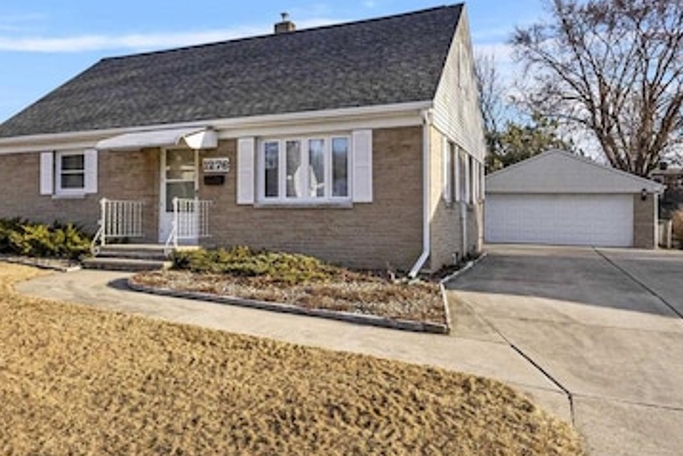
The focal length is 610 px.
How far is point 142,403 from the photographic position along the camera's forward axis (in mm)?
4496

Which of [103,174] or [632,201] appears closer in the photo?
[103,174]

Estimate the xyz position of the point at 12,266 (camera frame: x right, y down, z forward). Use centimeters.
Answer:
(-649, 76, 1126)

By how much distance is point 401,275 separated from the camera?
11.2 m

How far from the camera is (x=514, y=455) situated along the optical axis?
157 inches

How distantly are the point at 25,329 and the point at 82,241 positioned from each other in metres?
6.38

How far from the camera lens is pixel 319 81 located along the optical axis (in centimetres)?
1301

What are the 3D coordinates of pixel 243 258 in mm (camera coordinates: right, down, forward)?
(-1801, 538, 10817)

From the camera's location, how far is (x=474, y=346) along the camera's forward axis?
6.73 m

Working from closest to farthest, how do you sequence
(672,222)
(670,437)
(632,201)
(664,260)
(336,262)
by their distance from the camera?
(670,437) < (336,262) < (664,260) < (632,201) < (672,222)

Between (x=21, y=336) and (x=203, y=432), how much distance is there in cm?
319

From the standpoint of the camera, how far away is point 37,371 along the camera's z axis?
16.7 ft

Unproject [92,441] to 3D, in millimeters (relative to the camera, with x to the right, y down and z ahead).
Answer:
(-1612, 1374, 3822)

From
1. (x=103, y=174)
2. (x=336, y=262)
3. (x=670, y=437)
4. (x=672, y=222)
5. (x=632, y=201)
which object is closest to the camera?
(x=670, y=437)

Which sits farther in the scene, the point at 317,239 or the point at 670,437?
the point at 317,239

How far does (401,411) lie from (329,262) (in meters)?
7.33

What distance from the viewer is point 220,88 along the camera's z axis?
14.1 meters

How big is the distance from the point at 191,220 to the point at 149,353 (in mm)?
7511

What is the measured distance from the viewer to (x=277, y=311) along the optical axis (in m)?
8.03

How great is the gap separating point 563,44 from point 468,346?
32.8m

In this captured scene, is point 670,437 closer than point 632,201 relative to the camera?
Yes

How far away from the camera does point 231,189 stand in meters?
12.7

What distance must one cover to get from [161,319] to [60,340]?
1.39 meters
